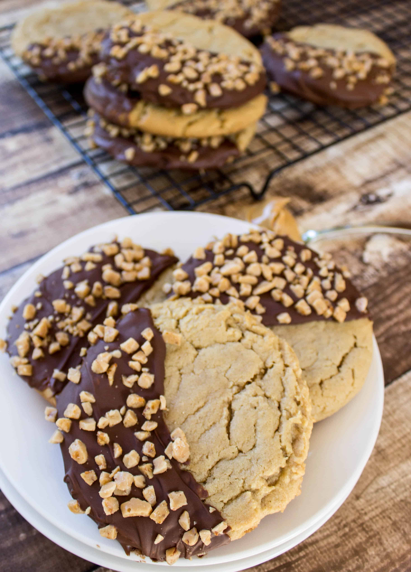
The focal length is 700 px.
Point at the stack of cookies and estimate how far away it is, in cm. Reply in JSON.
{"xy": [176, 92], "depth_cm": 35.1}
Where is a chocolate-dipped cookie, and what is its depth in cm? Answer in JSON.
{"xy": [213, 439], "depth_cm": 23.0}
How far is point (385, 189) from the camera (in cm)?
41.6
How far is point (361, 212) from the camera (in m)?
0.40
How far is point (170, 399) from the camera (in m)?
0.24
